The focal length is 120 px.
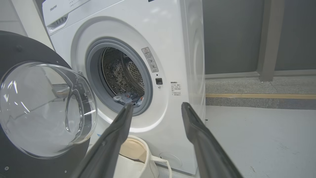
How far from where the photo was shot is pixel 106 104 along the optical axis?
59.9 cm

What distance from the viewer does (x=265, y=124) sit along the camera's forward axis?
0.741m

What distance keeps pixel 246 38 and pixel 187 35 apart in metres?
0.969

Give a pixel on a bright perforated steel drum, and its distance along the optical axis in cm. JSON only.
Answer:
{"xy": [118, 71], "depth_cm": 64.2}

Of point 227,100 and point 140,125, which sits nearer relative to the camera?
point 140,125

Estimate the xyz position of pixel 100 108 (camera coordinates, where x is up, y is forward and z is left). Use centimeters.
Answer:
(-9.9, 61.2, 28.5)

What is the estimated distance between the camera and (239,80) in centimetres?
108.3

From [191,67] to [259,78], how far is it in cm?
101.1

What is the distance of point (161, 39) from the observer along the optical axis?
0.331 meters

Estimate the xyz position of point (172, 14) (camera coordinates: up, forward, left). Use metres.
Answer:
(0.181, 0.293, -0.037)

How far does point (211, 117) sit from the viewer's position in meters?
0.887

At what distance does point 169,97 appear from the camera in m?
0.399

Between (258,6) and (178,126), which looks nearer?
(178,126)

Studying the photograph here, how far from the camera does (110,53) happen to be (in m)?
0.600

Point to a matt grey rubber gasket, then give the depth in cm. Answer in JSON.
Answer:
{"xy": [93, 74], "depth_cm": 55.9}

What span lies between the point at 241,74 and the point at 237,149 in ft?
2.420

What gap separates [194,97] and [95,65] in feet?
1.467

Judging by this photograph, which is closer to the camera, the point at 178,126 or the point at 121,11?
the point at 121,11

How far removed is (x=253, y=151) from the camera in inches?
23.51
